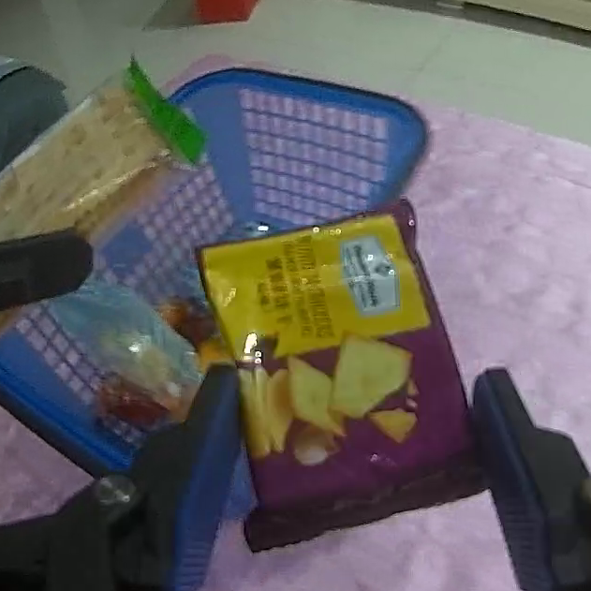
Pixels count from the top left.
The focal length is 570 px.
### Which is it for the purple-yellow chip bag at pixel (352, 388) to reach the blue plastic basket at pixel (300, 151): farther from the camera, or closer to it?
farther

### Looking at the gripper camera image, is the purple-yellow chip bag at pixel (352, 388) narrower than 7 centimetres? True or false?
True

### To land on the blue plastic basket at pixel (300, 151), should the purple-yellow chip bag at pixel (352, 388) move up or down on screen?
up

